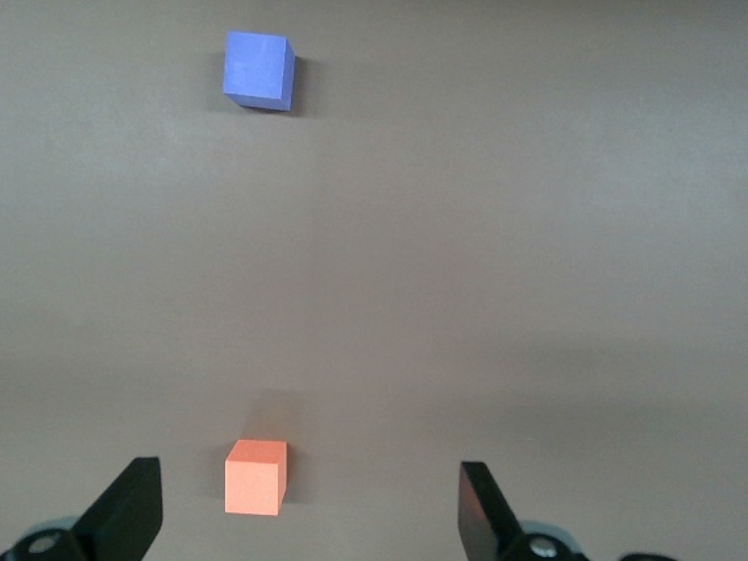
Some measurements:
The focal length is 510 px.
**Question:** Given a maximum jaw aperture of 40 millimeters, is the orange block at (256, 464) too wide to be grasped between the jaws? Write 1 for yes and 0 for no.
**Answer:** 1

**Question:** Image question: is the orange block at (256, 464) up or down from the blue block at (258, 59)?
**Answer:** down

